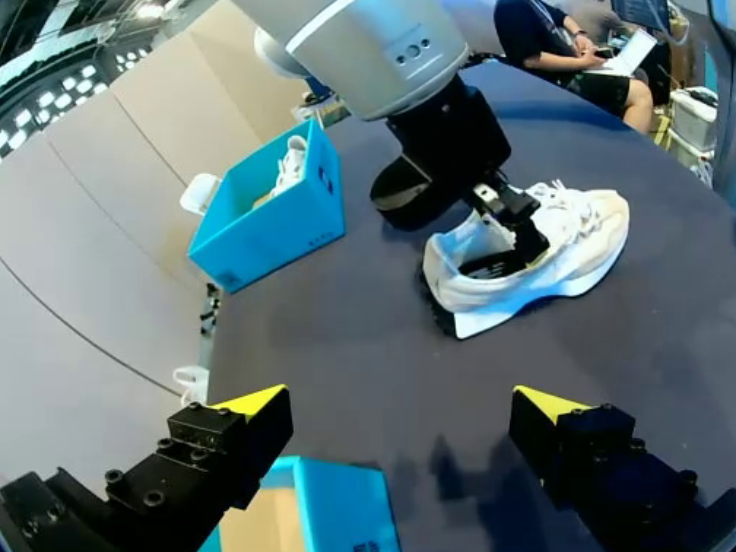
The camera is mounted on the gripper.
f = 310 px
Pixel [428, 19] is at a depth of 125 mm.
The additional distance from the camera to pixel [200, 286], beyond pixel [555, 82], is 1130 mm.
Comparing pixel [162, 162] with pixel [666, 246], the object at greater depth is pixel [162, 162].
